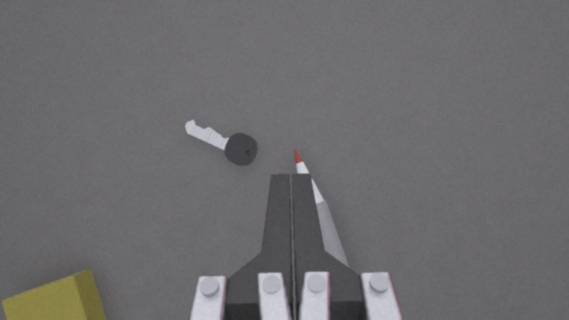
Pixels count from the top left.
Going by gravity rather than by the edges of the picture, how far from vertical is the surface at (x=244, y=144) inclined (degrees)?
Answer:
90°
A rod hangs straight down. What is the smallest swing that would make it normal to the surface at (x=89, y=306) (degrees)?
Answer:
90°
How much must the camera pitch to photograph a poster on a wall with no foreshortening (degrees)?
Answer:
84°
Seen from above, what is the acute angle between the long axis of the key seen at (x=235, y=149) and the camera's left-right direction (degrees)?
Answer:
24°
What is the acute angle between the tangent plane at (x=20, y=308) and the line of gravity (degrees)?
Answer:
90°
